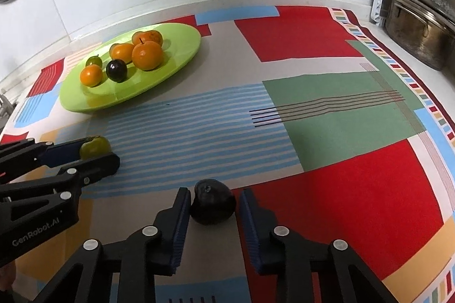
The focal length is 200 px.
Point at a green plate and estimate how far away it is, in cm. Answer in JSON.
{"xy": [176, 58], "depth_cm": 23.0}
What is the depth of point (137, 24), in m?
0.32
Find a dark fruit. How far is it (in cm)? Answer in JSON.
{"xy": [212, 205], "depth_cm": 10.9}
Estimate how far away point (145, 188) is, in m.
0.14
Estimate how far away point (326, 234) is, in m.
0.11
